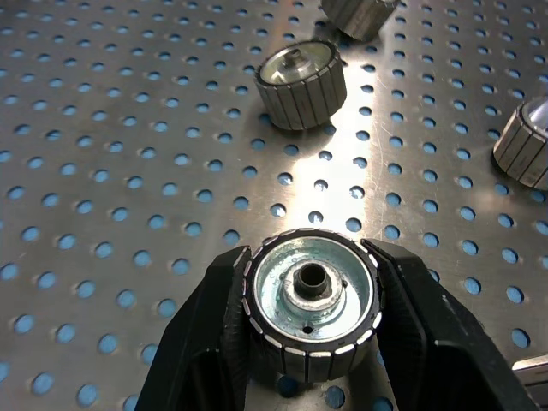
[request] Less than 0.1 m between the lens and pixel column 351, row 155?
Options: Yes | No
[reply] No
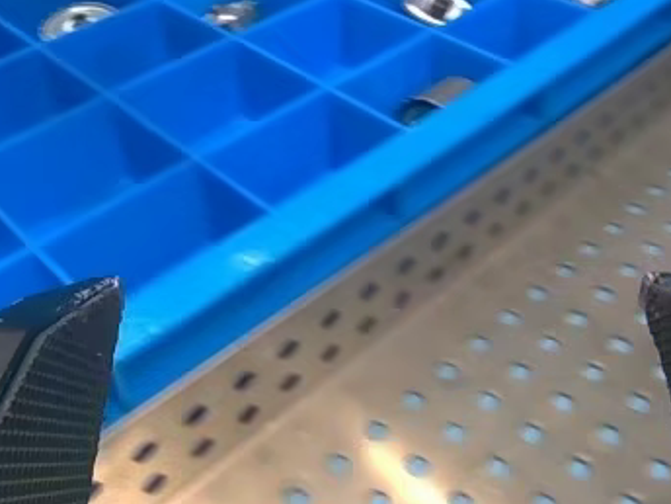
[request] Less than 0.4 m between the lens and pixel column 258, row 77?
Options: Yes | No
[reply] Yes
